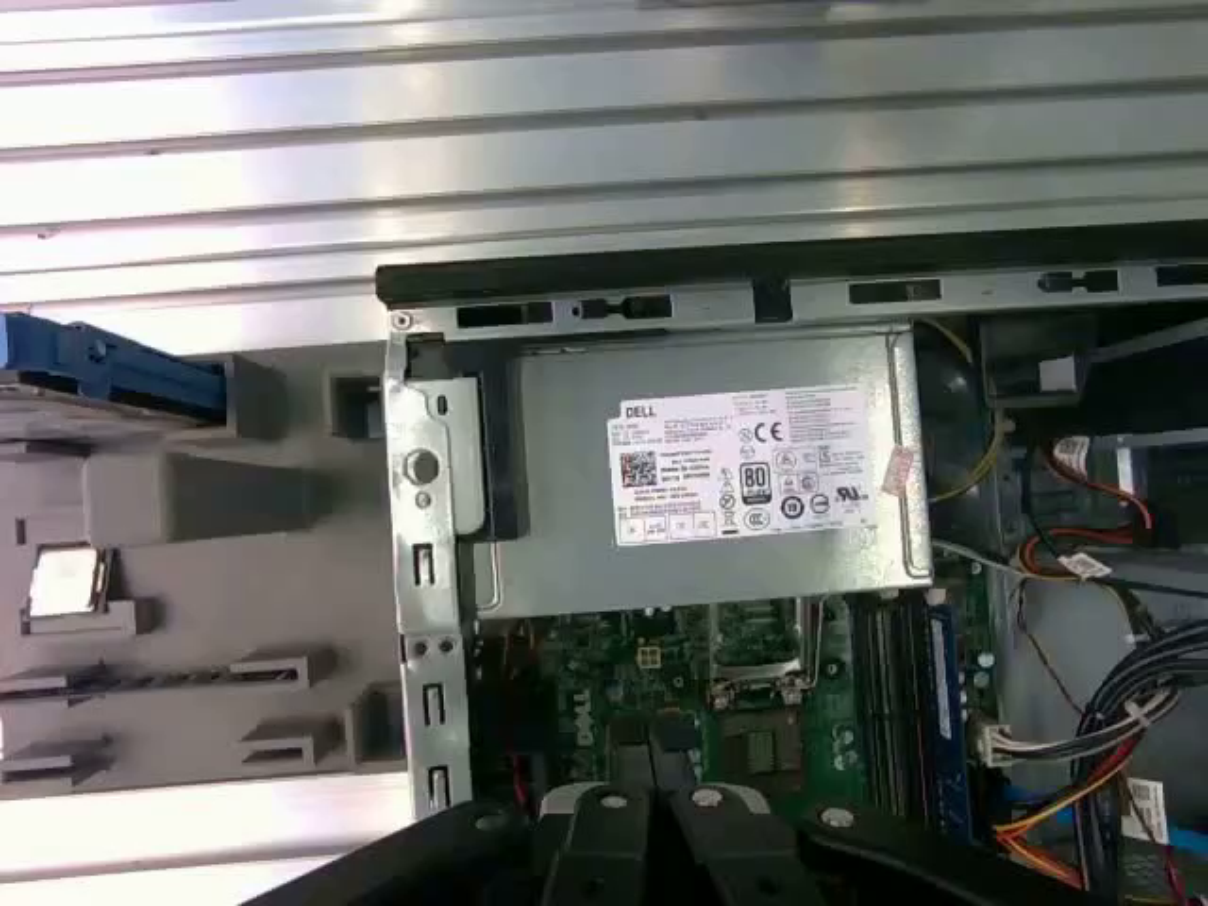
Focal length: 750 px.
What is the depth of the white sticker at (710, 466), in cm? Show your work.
Physical span ≈ 7.6 cm
Edge pixels: (612, 474), (866, 454)
Span in pixels = √((866 − 612)² + (474 − 454)²) = 255 px
Depth = focal length × physical span / span in pixels = 750 × 7.6 / 255 = 22.4 cm
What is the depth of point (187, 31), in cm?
38.2
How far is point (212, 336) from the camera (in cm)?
37.6
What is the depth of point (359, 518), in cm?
36.7
